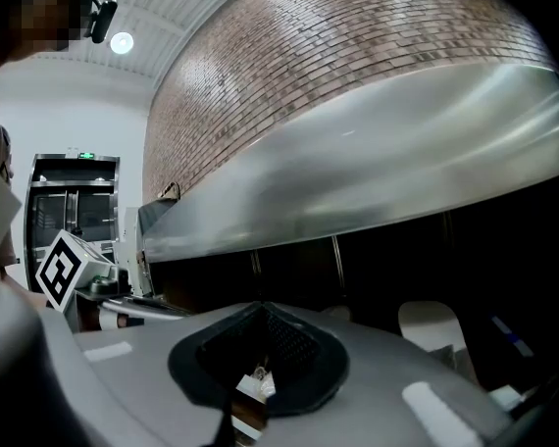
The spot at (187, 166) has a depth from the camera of 119.6 centimetres.
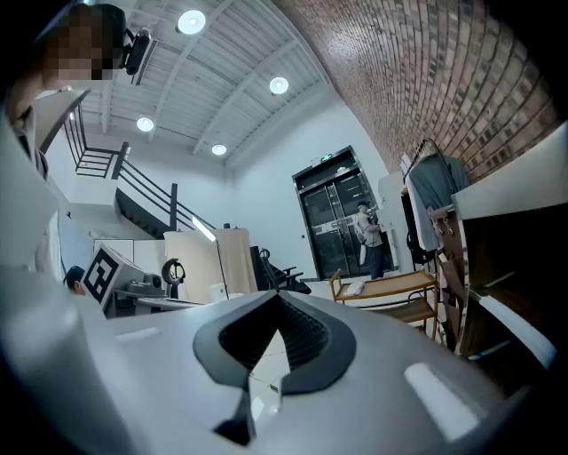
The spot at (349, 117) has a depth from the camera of 309.0 centimetres.
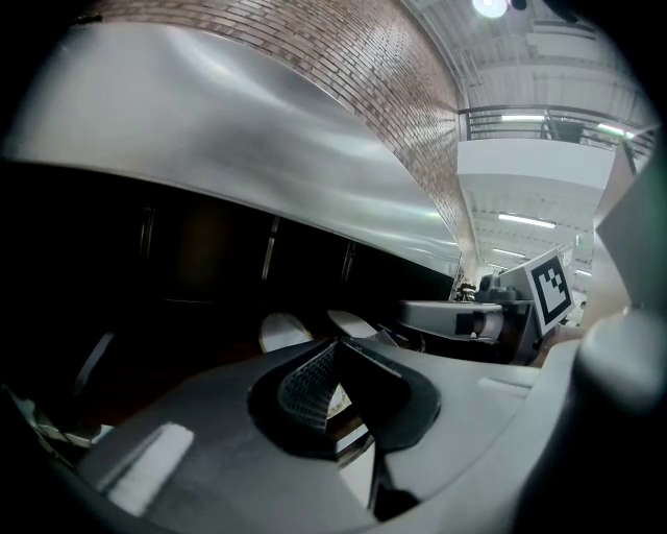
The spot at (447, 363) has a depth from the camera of 5.6 centimetres.
